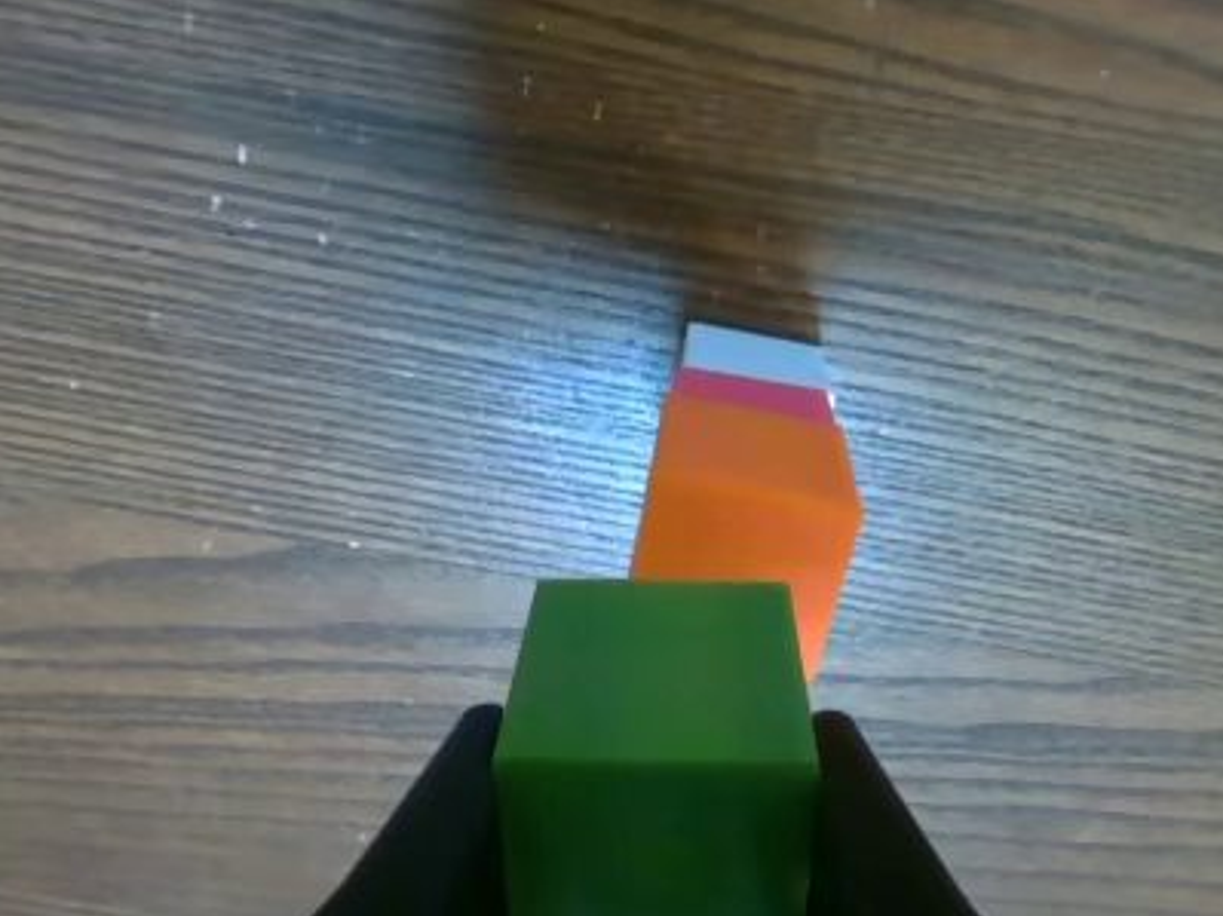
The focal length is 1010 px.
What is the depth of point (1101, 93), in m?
0.170
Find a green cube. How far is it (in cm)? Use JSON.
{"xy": [654, 745], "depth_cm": 8.4}
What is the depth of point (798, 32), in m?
0.169
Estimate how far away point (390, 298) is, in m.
0.191
